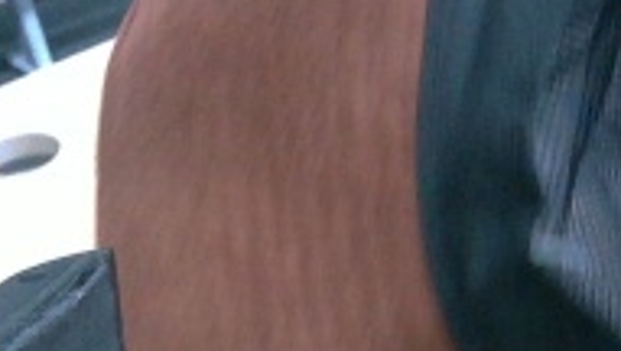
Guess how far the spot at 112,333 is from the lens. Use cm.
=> 9.1 centimetres.
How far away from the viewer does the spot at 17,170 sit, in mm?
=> 441 millimetres.
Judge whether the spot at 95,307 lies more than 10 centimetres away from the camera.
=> No.
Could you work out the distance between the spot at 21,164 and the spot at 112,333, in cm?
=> 38.7 centimetres.
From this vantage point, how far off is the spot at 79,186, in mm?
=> 424 millimetres.
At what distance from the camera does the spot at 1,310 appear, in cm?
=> 7.8 centimetres.
